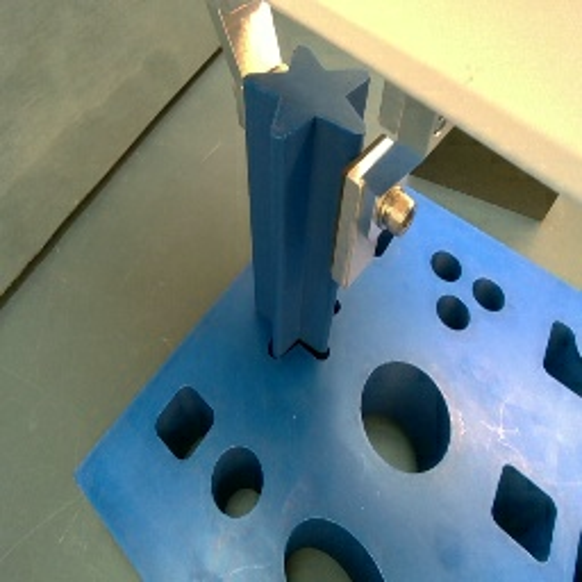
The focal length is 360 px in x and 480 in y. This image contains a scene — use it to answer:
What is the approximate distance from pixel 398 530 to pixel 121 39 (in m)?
0.382

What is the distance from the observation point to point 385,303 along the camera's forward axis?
20.3cm

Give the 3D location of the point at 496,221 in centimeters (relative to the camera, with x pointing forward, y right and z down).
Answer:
(31.1, 18.7, -4.8)

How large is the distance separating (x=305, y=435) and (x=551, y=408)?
123 mm

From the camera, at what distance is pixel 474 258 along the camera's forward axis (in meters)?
0.221

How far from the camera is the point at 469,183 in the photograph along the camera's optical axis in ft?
1.049

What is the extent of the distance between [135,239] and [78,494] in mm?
149

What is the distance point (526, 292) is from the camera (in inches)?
8.24

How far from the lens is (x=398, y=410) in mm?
209

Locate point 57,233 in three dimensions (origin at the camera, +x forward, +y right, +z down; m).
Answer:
(0.291, -0.187, -0.038)

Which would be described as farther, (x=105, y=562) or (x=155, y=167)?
(x=155, y=167)

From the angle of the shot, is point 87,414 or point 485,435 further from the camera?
point 87,414

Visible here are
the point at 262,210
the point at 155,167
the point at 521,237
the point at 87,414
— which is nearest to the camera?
the point at 262,210

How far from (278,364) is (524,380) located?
0.127 meters

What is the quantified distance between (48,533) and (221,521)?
4.36 inches

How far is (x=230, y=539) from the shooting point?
14.5 centimetres

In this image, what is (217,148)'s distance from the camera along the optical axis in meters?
0.349

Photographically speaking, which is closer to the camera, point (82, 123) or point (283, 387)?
point (283, 387)

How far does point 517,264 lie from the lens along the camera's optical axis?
219mm

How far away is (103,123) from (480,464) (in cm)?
34.7

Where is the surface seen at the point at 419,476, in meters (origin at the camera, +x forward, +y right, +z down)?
(0.158, 0.061, 0.061)

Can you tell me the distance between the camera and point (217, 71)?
0.418 meters

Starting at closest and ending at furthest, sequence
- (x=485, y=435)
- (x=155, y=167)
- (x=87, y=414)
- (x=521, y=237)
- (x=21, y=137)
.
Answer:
(x=485, y=435), (x=87, y=414), (x=21, y=137), (x=521, y=237), (x=155, y=167)
